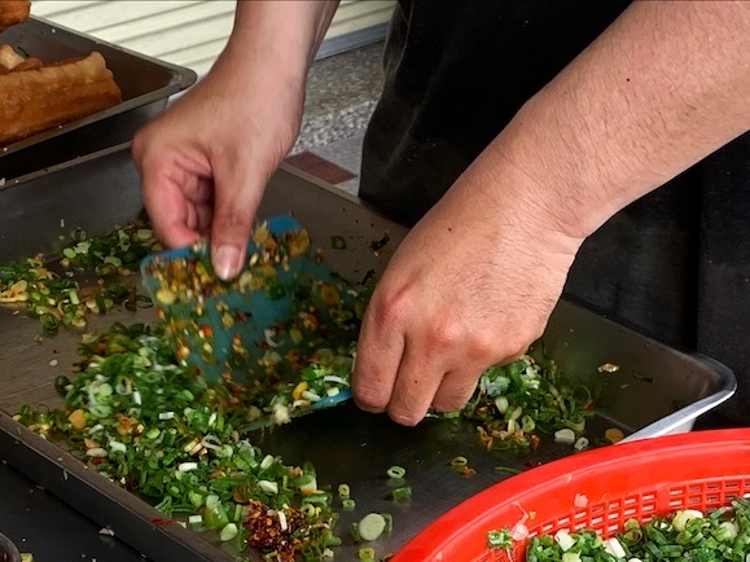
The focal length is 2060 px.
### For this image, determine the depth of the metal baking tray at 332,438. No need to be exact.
105 centimetres

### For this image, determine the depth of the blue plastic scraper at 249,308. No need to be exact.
109 centimetres

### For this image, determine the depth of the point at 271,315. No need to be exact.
110 centimetres

